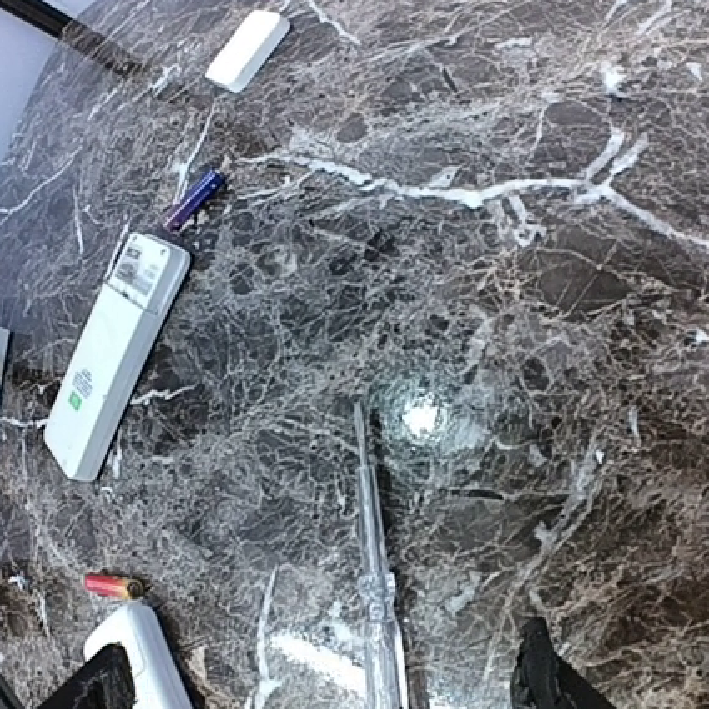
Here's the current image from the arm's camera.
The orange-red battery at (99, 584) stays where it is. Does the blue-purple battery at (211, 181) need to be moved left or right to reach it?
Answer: Left
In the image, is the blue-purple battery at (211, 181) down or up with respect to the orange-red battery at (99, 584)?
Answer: Up
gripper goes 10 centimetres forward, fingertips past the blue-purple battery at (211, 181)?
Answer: No
